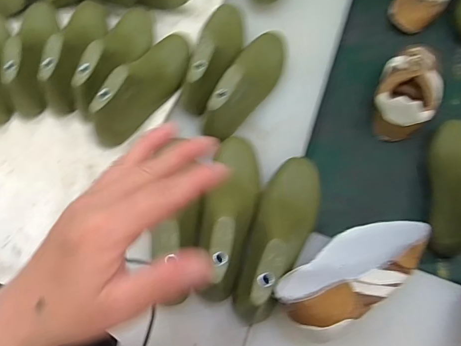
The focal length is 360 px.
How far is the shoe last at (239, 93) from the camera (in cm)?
58.9
